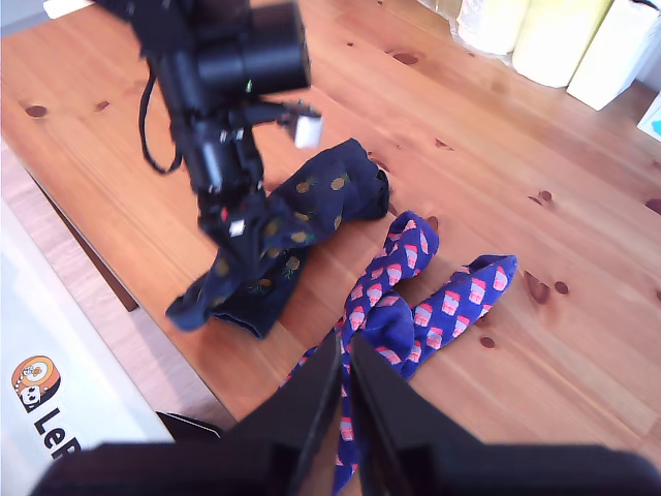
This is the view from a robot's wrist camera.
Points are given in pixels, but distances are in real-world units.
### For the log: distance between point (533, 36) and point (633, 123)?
~0.185 m

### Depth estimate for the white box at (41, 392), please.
~0.395 m

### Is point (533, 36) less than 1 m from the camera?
yes

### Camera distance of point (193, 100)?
~0.335 m

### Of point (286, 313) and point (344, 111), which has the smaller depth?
point (286, 313)

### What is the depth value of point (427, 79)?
~0.695 m

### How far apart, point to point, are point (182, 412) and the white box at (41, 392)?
~0.117 m

